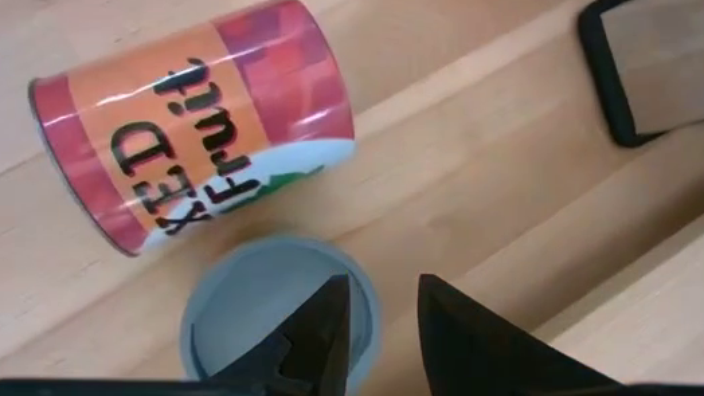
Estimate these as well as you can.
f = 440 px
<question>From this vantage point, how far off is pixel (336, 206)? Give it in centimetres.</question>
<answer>20.0 centimetres</answer>
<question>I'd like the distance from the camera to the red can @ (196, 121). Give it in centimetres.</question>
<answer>12.3 centimetres</answer>
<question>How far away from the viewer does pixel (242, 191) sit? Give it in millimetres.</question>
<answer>139 millimetres</answer>
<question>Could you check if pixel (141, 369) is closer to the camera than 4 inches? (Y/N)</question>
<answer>N</answer>
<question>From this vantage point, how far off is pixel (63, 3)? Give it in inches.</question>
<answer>6.6 inches</answer>
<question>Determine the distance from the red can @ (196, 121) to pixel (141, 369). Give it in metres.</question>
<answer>0.120 metres</answer>
